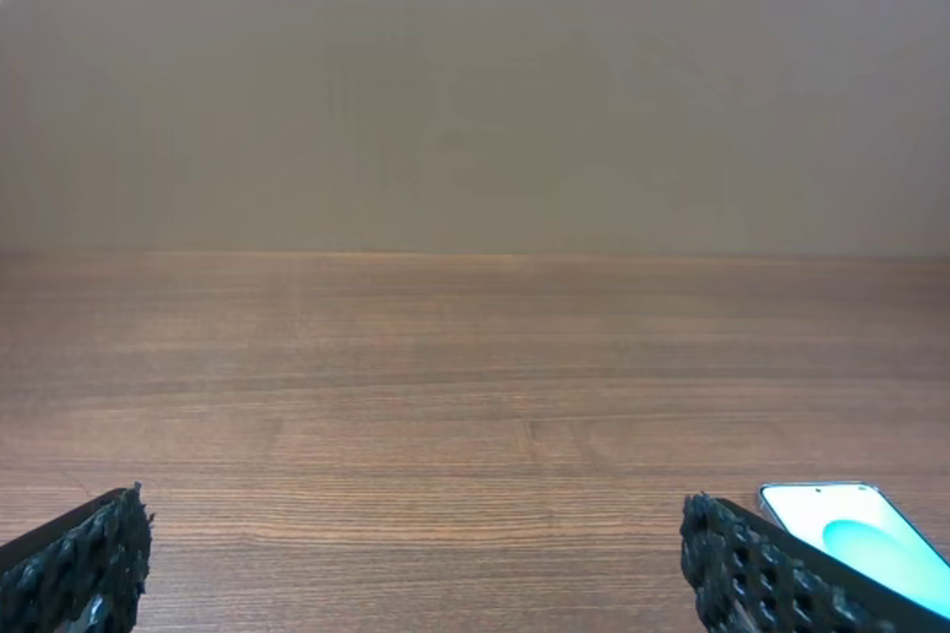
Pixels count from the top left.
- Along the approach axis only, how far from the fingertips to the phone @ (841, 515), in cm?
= 16.0
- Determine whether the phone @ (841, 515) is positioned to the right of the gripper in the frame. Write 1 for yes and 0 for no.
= 1
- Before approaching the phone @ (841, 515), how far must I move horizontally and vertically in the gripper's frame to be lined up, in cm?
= 22.5 right and 16.0 down
